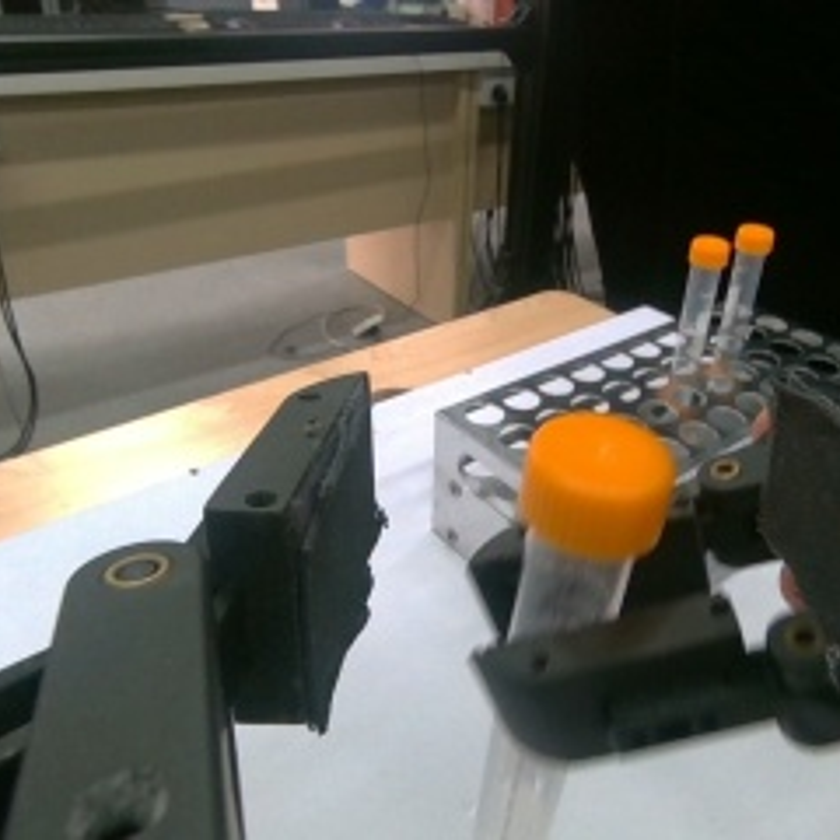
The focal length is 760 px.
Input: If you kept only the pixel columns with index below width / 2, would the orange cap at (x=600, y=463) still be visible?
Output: no
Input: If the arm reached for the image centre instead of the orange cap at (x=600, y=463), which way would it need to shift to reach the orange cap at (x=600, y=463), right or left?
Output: right
